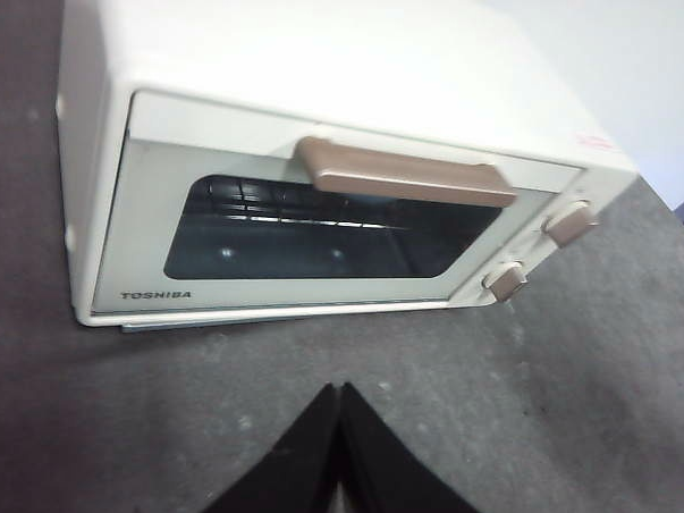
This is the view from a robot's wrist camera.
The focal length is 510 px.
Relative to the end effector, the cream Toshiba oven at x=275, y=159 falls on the left.
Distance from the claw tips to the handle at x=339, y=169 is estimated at 13.8 cm.
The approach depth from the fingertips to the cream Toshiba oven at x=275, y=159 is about 14.9 cm.
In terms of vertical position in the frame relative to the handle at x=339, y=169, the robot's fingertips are further down.
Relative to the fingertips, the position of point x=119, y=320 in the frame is higher.
